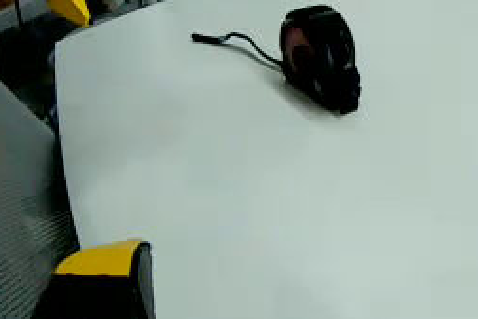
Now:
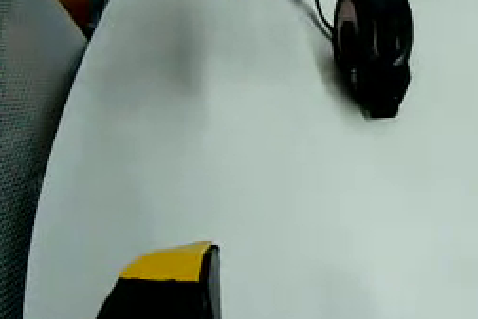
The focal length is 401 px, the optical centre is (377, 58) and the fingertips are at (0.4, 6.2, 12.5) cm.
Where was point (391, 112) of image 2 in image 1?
[354, 106]
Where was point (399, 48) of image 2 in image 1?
[348, 53]
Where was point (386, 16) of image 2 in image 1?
[332, 31]
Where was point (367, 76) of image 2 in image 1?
[326, 85]
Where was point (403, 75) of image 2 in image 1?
[354, 74]
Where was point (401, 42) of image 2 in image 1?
[348, 48]
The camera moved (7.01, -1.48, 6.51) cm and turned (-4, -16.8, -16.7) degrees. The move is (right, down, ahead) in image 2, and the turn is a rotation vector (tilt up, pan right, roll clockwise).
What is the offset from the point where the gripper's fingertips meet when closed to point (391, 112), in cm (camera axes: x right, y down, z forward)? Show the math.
Match in image 1: (354, 106)
Lens distortion: small
Without the rotation = (354, 106) rotated by (4, 16.8, 16.7) degrees = (462, 87)
Shift in x = 462 − 391 = 71 px
Pixels from centre = 462 − 377 = 85 px
Depth = (focal length × move right − pixels from centre × move ahead) ÷ shift = (401 × 7.01 − 85 × 6.51) ÷ 71 = (2811.01 − 553.35) ÷ 71 = 2257.66 ÷ 71 = 31.8 cm
Right of the camera = (x − centre x) × depth ÷ focal length = (391 − 377) × 31.8 ÷ 401 = 1.1 cm
Down from the camera = (y − centre y) × depth ÷ focal length = (112 − 58) × 31.8 ÷ 401 = 4.3 cm
From the fingertips = (right, down, depth) − fingertips = (1.1, 4.3, 31.8) − (0.4, 6.2, 12.5) = (0.7, -1.9, 19.3) cm
Between the fingers? no
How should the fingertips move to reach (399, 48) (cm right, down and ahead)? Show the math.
Match in image 1: (348, 53)
Lens distortion: small
Without the rotation = (348, 53) rotated by (4, 16.8, 16.7) degrees = (473, 34)
Shift in x = 473 − 399 = 74 px
Pixels from centre = 473 − 377 = 96 px
Depth = (focal length × move right − pixels from centre × move ahead) ÷ shift = (401 × 7.01 − 96 × 6.51) ÷ 74 = (2811.01 − 624.96) ÷ 74 = 2186.05 ÷ 74 = 29.5 cm
Right of the camera = (x − centre x) × depth ÷ focal length = (399 − 377) × 29.5 ÷ 401 = 1.6 cm
Down from the camera = (y − centre y) × depth ÷ focal length = (48 − 58) × 29.5 ÷ 401 = -0.7 cm
From the fingertips = (right, down, depth) − fingertips = (1.6, -0.7, 29.5) − (0.4, 6.2, 12.5) = (1.2, -6.9, 17.0) cm
Between the fingers? no
